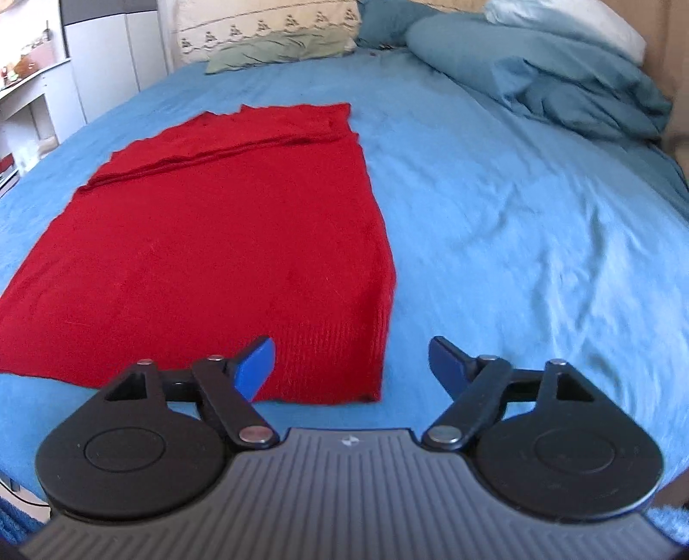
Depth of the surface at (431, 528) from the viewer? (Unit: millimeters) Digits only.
36

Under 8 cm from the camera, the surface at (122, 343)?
no

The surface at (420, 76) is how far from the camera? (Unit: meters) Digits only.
0.765

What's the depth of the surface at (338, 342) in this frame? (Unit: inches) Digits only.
6.9

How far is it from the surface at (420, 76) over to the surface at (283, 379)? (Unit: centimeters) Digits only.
88.9

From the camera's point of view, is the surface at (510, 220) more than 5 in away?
yes

